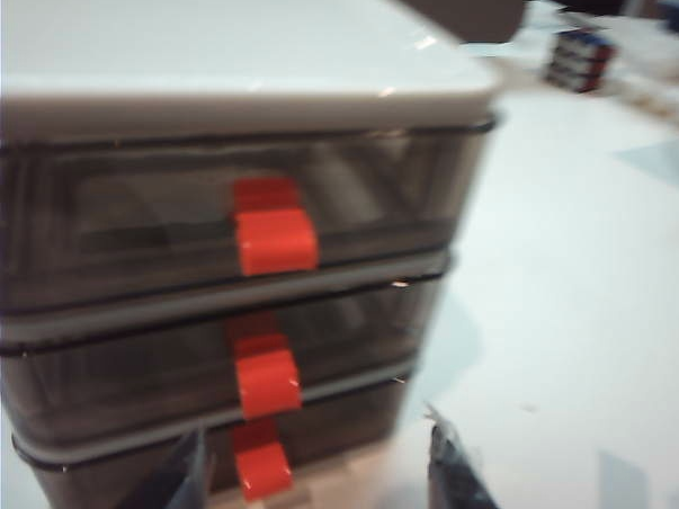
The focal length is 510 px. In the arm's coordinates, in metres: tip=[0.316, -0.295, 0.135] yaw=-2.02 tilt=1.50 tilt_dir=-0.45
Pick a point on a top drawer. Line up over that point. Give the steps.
Top drawer: at (104, 222)
Where the gripper would land: below the picture
Offset right in the picture: about -0.051 m
Offset up in the picture: about 0.035 m
Picture right, in the arm's axes = (cos(yaw), sin(yaw)) = (cos(-2.02), sin(-2.02)) = (-0.434, -0.901)
Picture up, in the arm's axes = (-sin(yaw), cos(yaw)) = (0.901, -0.434)
Move = offset right * picture right + offset up * picture up = -0.051 * (-0.434, -0.901) + 0.035 * (0.901, -0.434) = (0.054, 0.031) m
Goal = tip + move = (0.316, -0.295) + (0.054, 0.031) = (0.370, -0.264) m
Length of the move = sqrt(0.054^2 + 0.031^2) = 0.062 m
Lined up to begin with (within 0.02 m)? 0.062 >= 0.02, so no
